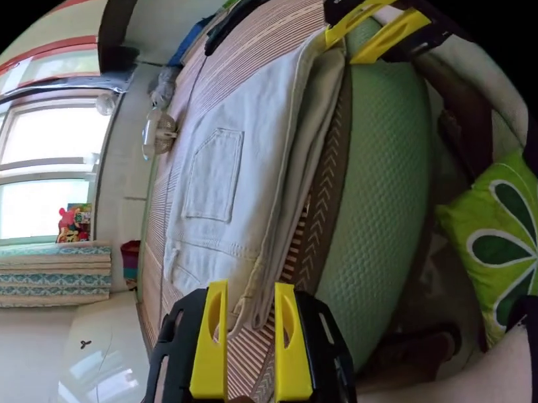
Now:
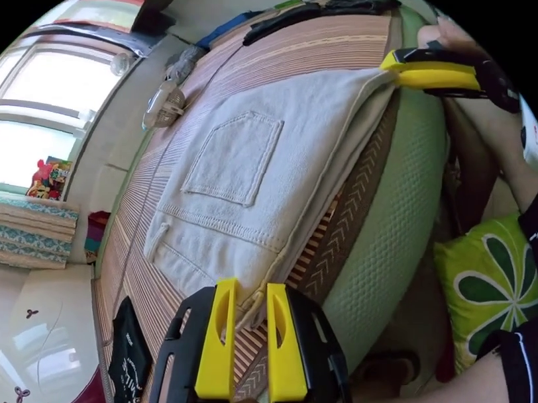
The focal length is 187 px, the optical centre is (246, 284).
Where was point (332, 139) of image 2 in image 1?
[281, 137]
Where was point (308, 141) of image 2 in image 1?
[261, 147]
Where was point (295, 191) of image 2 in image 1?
[258, 200]
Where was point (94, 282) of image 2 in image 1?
[139, 305]
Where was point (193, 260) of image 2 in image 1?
[198, 277]
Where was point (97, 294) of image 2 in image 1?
[143, 316]
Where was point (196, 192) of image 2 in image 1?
[192, 216]
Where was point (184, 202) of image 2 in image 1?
[186, 227]
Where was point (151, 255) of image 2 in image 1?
[169, 278]
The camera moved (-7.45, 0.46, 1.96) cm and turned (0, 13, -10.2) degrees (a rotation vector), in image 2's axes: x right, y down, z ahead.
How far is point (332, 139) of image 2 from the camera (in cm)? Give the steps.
In image 1: (281, 137)
Lens distortion: too large to triangulate
Depth: about 17.5 cm
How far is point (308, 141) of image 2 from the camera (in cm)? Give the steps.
In image 1: (261, 147)
Lens distortion: too large to triangulate
Depth: about 18.9 cm
